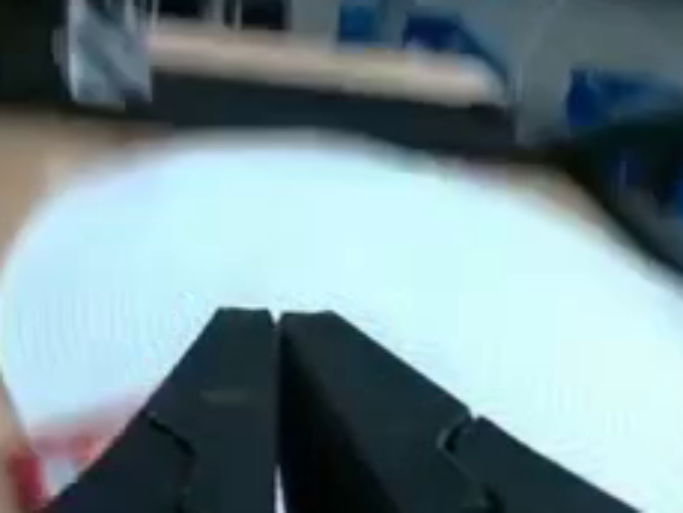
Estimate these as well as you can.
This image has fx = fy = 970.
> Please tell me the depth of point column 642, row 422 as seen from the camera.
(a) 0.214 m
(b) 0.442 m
b
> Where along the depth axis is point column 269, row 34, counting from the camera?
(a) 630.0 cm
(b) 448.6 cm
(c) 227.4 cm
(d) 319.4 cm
c
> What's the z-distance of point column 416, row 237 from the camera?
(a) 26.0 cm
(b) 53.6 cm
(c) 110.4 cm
b
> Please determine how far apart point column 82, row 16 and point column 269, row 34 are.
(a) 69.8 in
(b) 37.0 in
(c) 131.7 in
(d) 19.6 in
a
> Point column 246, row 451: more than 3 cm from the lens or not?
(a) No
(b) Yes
b
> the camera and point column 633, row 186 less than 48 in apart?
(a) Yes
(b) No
a
